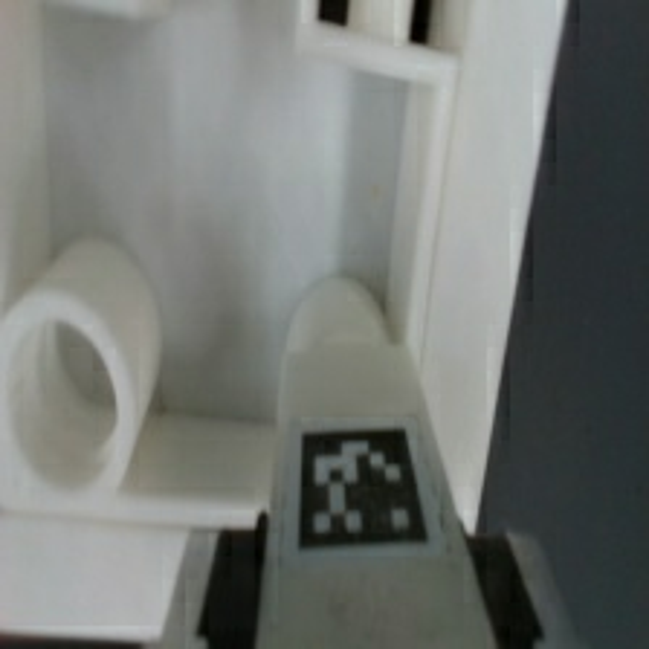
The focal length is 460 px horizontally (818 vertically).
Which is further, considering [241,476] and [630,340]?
[630,340]

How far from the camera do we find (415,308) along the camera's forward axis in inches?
4.38

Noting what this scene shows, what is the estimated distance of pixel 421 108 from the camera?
11.2cm

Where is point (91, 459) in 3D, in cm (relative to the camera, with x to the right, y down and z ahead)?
(-6.1, 2.0, 11.9)

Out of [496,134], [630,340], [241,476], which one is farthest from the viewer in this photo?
[630,340]

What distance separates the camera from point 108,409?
133 mm

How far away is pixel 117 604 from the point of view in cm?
12.0

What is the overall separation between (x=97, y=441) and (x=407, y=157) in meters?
0.093

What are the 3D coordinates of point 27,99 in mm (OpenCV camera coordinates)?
(-73, -30, 110)

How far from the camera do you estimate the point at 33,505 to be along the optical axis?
11.3 cm

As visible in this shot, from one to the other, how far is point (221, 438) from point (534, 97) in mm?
97

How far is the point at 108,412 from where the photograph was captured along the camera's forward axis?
13.2 centimetres

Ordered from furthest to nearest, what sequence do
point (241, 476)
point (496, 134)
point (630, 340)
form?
point (630, 340) → point (241, 476) → point (496, 134)

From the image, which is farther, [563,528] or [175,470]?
[563,528]

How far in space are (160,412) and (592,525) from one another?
14.8 centimetres

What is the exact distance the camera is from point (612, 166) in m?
0.136

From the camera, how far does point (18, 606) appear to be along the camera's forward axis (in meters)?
0.118

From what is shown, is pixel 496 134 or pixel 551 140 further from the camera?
pixel 551 140

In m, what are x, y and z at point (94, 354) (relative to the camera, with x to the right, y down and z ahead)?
(-0.068, 0.006, 0.132)

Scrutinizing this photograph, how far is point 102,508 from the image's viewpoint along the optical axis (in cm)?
11.5

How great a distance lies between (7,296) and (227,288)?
0.052 metres

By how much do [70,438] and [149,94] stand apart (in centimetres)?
5.5

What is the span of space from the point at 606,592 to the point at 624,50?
4.26 inches
